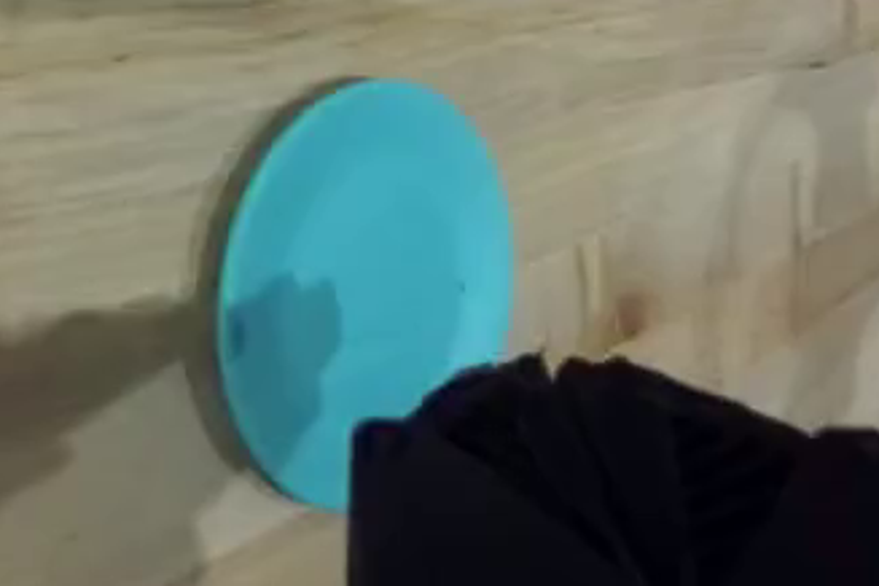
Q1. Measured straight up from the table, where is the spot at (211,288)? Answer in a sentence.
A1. The spot at (211,288) is 0.0 inches above the table.

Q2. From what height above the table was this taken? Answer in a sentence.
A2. The camera is 7.1 inches above the table.

